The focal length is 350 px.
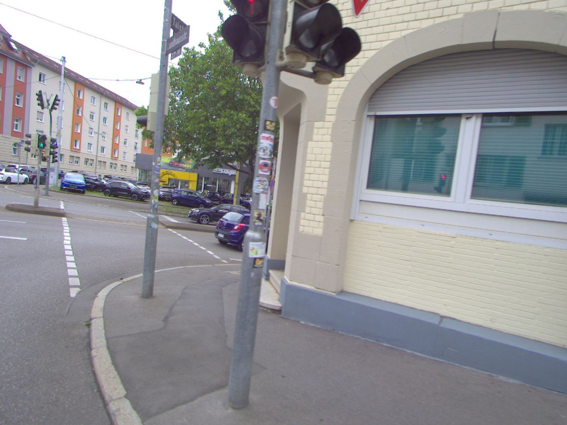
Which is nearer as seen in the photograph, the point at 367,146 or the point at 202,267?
the point at 367,146

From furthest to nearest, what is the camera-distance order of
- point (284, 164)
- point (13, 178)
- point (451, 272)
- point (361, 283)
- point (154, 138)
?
1. point (13, 178)
2. point (284, 164)
3. point (154, 138)
4. point (361, 283)
5. point (451, 272)

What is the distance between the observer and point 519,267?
10.8ft

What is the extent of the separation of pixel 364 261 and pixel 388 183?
94cm

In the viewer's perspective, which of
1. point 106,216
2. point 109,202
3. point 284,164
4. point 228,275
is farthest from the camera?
point 109,202

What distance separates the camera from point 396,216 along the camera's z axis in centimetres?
396

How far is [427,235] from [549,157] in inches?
50.6

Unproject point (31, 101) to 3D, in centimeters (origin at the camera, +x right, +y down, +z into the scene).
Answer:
(-3598, -1527, 5075)

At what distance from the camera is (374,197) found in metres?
4.12

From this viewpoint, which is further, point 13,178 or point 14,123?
point 14,123

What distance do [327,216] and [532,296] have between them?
2150mm

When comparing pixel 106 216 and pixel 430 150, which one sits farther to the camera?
pixel 106 216

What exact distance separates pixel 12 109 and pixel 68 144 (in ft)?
36.8

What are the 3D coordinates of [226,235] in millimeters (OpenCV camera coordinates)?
(-2120, 830, 13003)

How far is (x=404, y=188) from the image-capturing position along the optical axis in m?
3.98

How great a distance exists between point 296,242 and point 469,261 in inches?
75.7

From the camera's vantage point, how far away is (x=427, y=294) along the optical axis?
373cm

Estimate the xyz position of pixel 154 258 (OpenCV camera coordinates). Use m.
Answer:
(-1.86, 0.64, 5.05)

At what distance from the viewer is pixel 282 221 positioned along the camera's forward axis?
5805 mm

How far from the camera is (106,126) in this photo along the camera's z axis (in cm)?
6832

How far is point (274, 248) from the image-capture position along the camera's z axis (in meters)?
5.83

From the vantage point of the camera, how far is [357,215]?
13.8 ft

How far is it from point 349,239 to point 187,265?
20.8 ft
